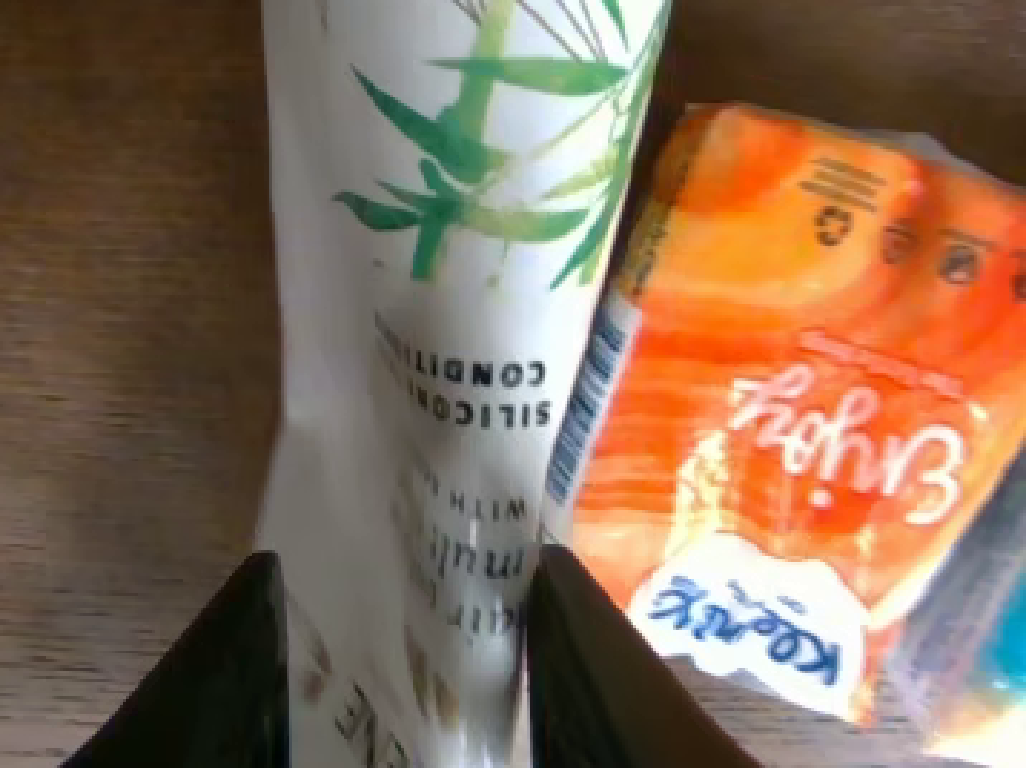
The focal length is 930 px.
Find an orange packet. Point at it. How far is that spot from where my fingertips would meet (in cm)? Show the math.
Where the fingertips would meet: pixel (406, 600), depth: about 9.5 cm
Orange packet: pixel (855, 302), depth: about 10.6 cm
Forward = object depth - fingertip depth = 10.6 - 9.5 = 1.1 cm
Right of the fingertips: about 5.1 cm
Down from the fingertips: about -3.0 cm
Distance = sqrt(forward^2 + right^2 + down^2) = sqrt(1.1^2 + 5.1^2 + (-3.0)^2) = 6.0 cm
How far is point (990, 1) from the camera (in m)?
0.122
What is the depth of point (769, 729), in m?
0.158
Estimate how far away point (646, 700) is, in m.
0.066
